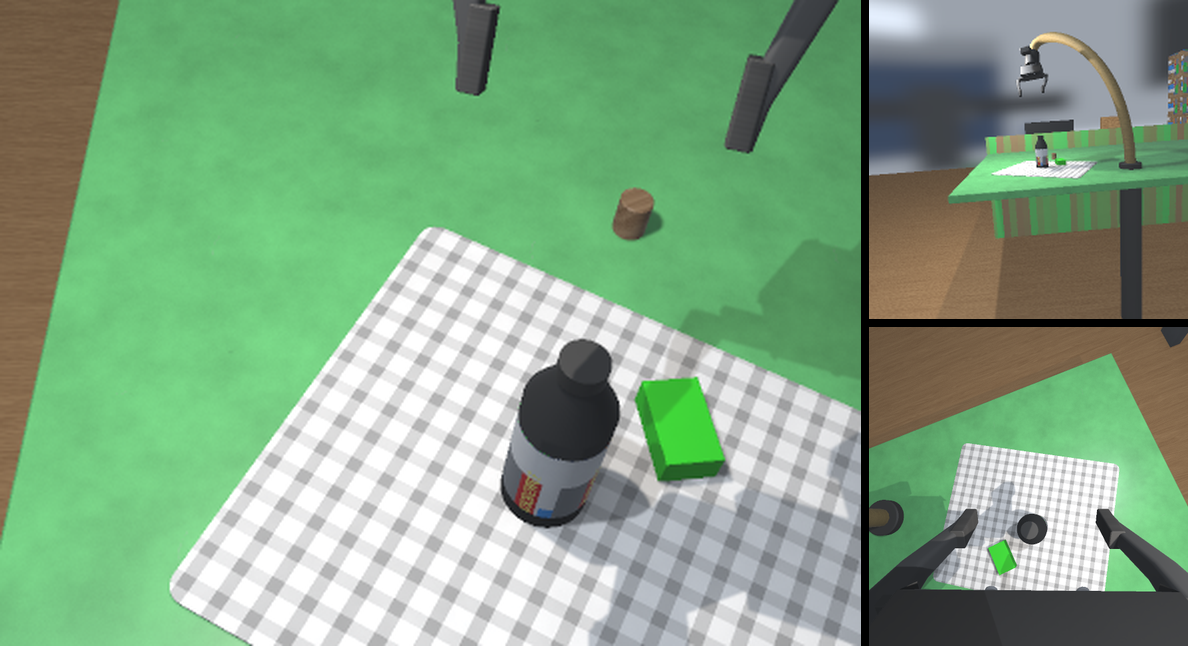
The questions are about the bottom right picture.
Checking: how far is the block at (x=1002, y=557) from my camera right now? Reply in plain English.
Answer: In camera coordinates, the block at (x=1002, y=557) has a depth of 48.1 cm.
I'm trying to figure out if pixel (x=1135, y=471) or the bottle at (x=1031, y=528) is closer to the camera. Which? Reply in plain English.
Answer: Of pixel (x=1135, y=471) and the bottle at (x=1031, y=528), the shallower in depth is the bottle at (x=1031, y=528).
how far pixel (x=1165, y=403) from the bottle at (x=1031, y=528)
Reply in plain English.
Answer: The 3D distance between pixel (x=1165, y=403) and the bottle at (x=1031, y=528) comes to 132.3 cm.
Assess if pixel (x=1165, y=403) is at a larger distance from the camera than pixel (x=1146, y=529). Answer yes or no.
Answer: Yes.
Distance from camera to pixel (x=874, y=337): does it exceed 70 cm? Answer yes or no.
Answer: Yes.
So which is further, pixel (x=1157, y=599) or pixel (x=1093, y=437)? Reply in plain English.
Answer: Of pixel (x=1157, y=599) and pixel (x=1093, y=437), the more distant from the viewpoint is pixel (x=1093, y=437).
